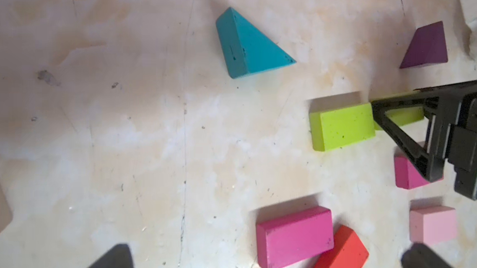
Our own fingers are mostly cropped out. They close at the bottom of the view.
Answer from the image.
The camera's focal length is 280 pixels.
Prompt: Is the magenta block at (295,236) located at the right of the gripper, in this picture? Answer yes or no.
Response: Yes.

Prompt: How far is the blue wooden block at (253,55) in front of your fingers, counting only the gripper's forward direction? No need to be exact.
Response: Approximately 112 millimeters.

Prompt: In the direction the gripper is pointing, how far off is the magenta block at (295,236)? No need to be exact.
Response: Approximately 79 millimeters.

Prompt: Is my end effector aligned on the blue wooden block at (253,55) inside 10 millimeters? Answer yes or no.
Response: No.

